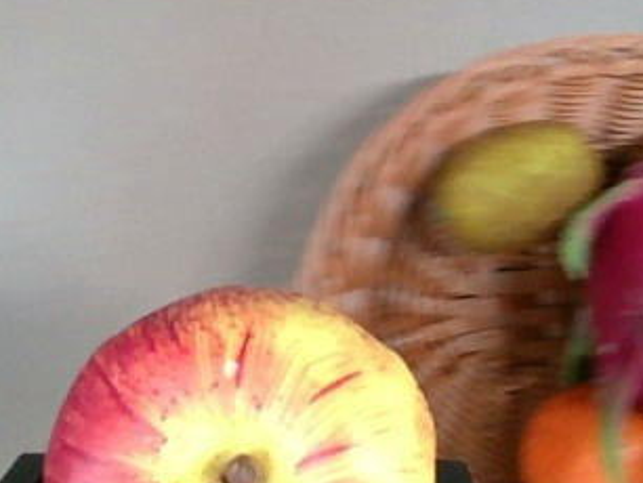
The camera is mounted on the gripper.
Out of the spot at 415,341 and the spot at 19,460, which is closer in? Reply in plain English. The spot at 19,460 is closer.
Out of the spot at 457,376 and the spot at 314,412, which is closer in? Reply in plain English. The spot at 314,412 is closer.
How far off is the woven basket at 454,309 from whoever took this picture (cm)? Reply in plain English. 36.7 cm from the camera.
